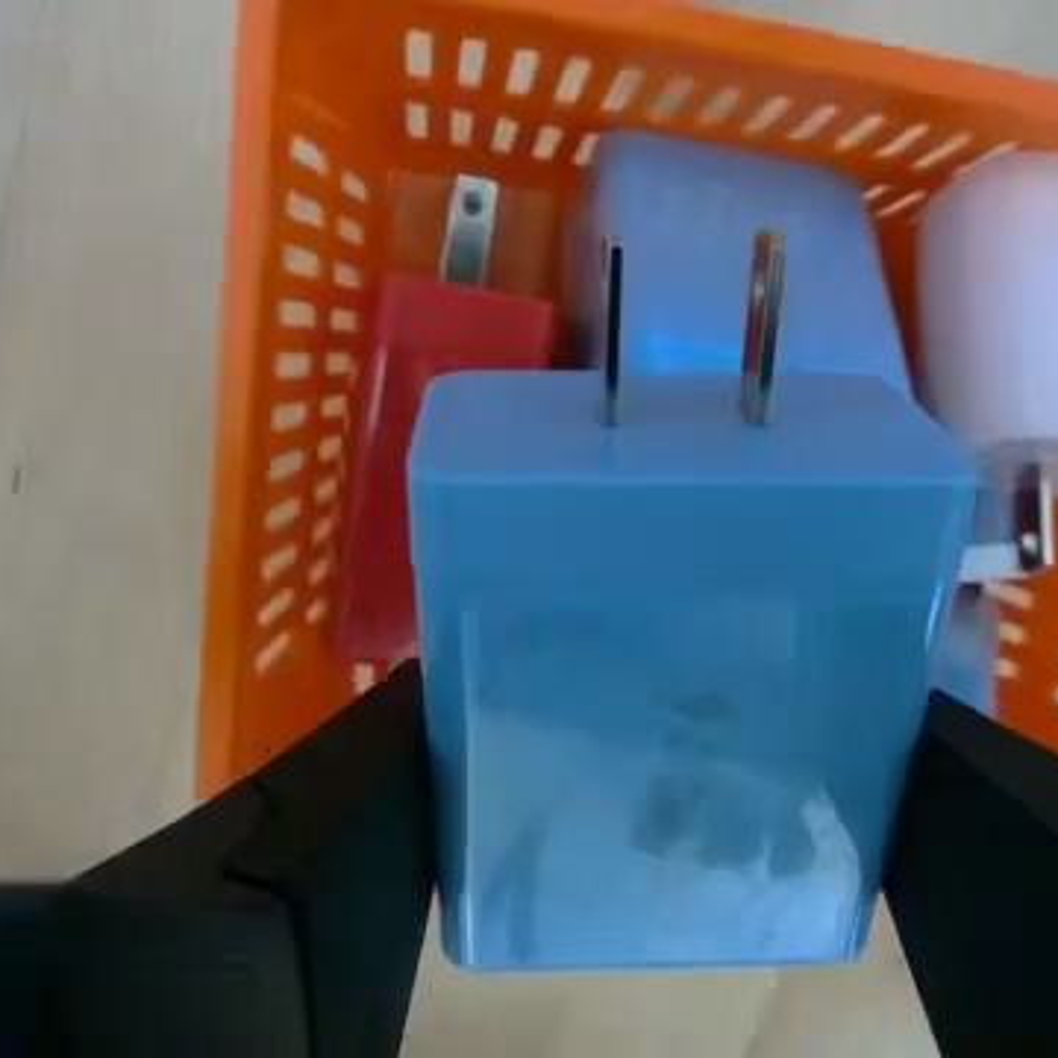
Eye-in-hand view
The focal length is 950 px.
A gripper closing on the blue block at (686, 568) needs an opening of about 42 millimetres.
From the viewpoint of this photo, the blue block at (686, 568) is 74 millimetres away.
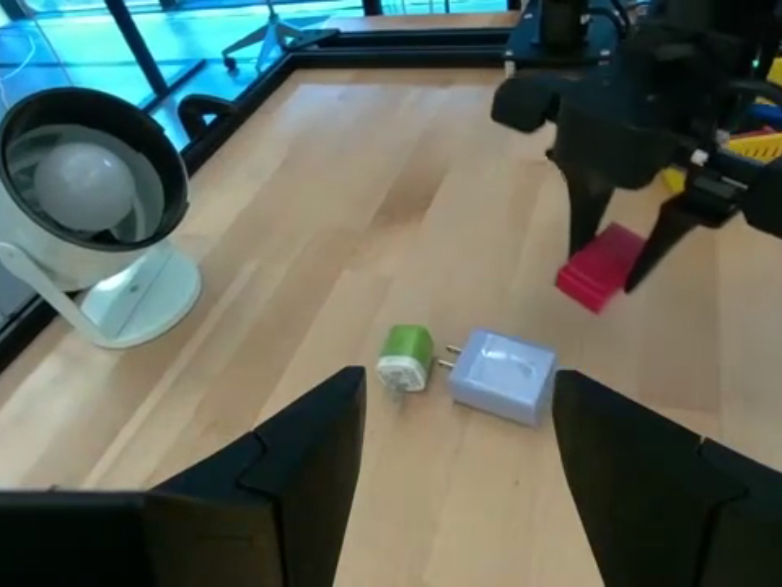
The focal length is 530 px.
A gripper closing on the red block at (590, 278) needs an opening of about 33 millimetres.
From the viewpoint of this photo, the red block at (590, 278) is 317 millimetres away.
